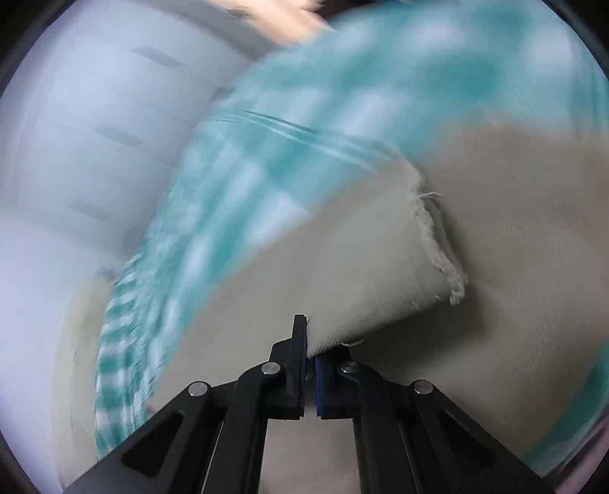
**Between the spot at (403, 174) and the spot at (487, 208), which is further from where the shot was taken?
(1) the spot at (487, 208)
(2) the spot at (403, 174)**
2

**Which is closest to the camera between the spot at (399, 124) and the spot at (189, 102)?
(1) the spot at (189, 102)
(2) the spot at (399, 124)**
2

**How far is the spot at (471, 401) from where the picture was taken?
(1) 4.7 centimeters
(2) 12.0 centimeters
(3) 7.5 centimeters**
3

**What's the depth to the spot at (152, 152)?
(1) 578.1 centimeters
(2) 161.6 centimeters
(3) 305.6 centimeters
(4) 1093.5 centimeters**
2

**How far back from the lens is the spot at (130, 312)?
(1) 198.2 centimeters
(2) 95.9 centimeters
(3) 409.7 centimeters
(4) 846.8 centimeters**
2

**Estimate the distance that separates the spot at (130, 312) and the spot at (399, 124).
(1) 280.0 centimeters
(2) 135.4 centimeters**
2

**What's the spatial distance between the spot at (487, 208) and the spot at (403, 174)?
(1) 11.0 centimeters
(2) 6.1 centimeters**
2

